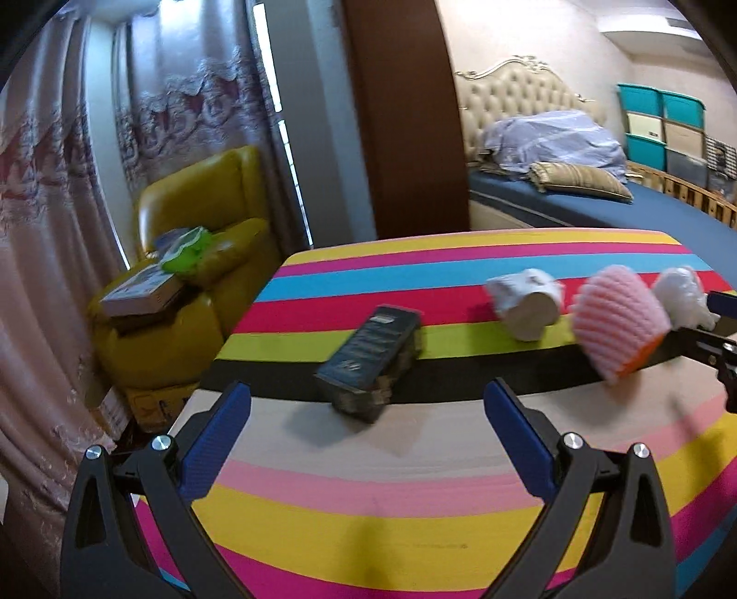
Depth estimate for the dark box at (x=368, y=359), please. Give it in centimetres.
18.6 centimetres
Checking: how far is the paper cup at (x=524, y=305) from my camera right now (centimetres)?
20.3 centimetres
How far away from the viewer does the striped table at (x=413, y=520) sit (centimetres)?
12.2 centimetres
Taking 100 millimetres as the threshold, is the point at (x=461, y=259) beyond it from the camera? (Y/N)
Y
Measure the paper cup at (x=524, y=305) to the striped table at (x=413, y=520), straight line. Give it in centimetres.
17.5 centimetres
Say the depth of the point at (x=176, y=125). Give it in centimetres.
123.7 centimetres
